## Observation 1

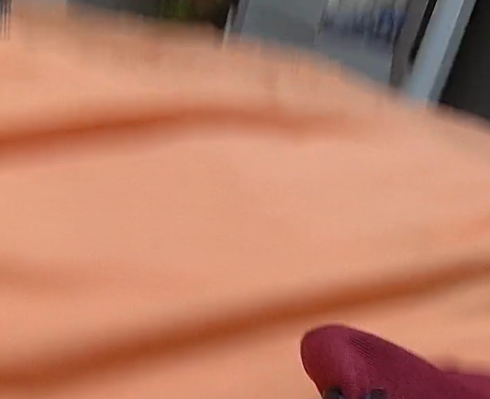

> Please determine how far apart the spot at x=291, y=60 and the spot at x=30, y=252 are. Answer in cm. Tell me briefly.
Looks like 127.7 cm.
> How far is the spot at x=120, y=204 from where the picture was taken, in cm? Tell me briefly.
It's about 32.3 cm away.
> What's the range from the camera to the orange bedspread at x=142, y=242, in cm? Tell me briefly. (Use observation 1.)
Estimated at 28.8 cm.
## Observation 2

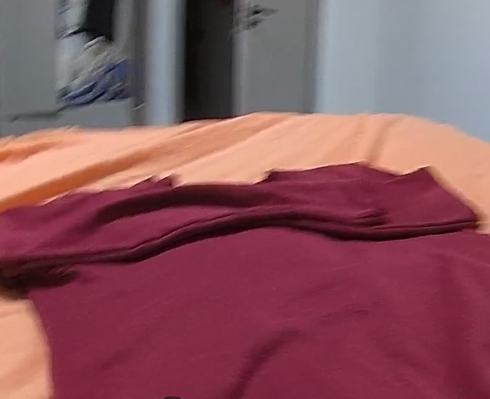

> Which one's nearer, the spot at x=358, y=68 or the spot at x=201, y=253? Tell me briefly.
It's the spot at x=201, y=253.
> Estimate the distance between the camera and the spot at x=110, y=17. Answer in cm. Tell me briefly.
Somewhere near 284.1 cm.
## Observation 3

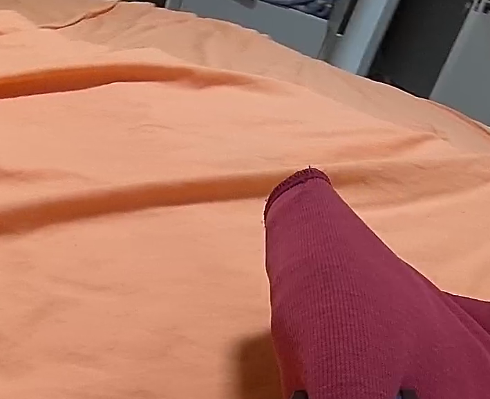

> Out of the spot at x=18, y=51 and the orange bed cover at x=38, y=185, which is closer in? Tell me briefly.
The orange bed cover at x=38, y=185 sits closer.
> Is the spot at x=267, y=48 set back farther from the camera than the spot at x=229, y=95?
yes
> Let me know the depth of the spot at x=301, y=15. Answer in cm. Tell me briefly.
Looks like 260.4 cm.
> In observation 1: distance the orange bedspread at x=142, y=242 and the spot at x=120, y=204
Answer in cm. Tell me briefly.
Estimated: 4.7 cm.
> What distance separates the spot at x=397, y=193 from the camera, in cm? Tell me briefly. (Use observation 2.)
The spot at x=397, y=193 sits about 54.3 cm away.
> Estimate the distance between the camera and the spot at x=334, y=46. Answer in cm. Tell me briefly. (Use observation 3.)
That's 262.9 cm.
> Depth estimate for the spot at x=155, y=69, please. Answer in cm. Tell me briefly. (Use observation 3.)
The spot at x=155, y=69 sits about 61.3 cm away.
